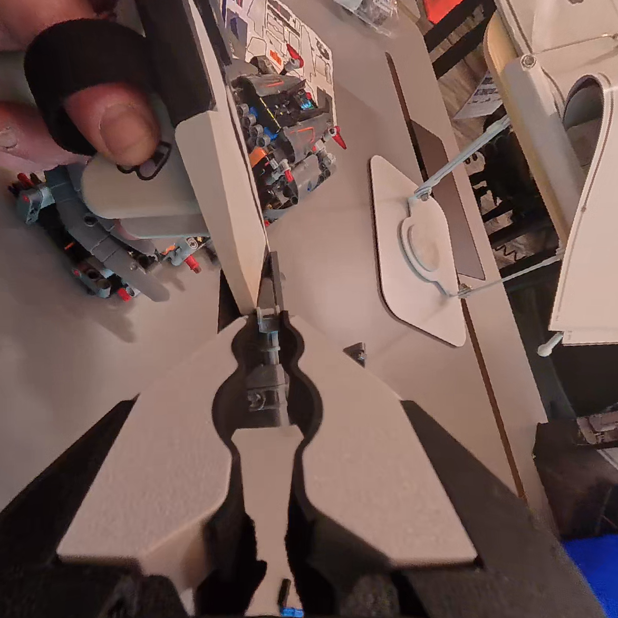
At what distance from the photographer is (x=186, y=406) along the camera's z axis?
8.8 centimetres

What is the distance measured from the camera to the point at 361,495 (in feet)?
0.232

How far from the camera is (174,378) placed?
0.096 meters

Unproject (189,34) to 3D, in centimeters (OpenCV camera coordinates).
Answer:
(-3.6, -7.7, 12.9)

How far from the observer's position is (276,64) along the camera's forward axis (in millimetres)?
477

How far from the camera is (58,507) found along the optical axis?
6.3cm

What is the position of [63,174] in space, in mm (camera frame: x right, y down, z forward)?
(-131, -69, 221)

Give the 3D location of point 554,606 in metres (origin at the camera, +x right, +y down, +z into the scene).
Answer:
(0.033, 0.041, 0.057)

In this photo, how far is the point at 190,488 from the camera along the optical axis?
0.226 ft

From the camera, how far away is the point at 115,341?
0.239 meters

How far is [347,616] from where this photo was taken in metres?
0.053

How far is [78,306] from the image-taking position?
0.761ft
